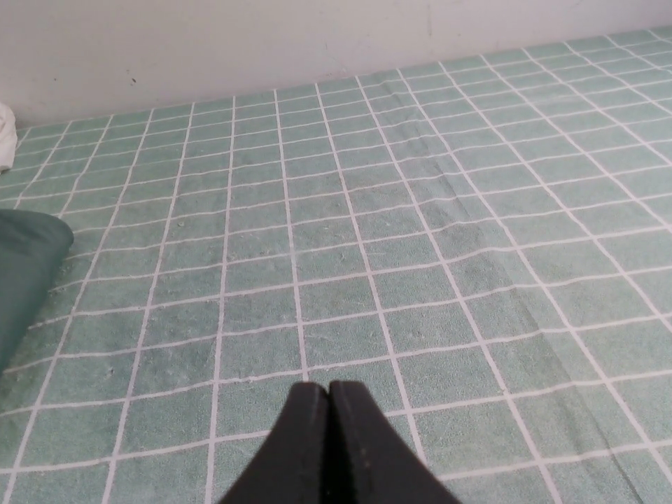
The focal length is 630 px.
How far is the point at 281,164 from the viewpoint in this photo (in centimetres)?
57.2

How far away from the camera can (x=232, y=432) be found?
0.315 m

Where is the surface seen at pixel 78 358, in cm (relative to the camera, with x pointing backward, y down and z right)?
(-37.3, 6.4, -15.3)

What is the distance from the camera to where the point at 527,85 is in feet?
2.147

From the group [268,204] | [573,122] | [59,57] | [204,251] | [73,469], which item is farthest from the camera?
[59,57]

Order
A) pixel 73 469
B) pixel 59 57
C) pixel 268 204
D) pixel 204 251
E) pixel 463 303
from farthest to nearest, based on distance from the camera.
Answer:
pixel 59 57, pixel 268 204, pixel 204 251, pixel 463 303, pixel 73 469

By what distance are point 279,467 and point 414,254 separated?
35.1 cm

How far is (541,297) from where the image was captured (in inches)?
14.84

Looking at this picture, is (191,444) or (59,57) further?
(59,57)

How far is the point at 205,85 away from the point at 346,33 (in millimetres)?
173

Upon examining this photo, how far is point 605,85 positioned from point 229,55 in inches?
15.66

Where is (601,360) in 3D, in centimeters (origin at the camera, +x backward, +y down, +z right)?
(-33.1, 5.5, 13.5)

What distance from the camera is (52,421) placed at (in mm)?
333

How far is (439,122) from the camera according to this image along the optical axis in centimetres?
60.5

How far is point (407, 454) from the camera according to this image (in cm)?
8.8

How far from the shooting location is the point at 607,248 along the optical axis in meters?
0.411

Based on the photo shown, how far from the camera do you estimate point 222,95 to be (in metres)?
0.750

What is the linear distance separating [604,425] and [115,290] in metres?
0.308

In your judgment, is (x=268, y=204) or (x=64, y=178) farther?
(x=64, y=178)

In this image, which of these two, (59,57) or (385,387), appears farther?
(59,57)

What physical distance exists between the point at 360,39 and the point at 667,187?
38.8 cm

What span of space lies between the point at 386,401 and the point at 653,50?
562 mm

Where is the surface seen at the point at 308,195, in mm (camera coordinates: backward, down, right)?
(-515, -46, -23)
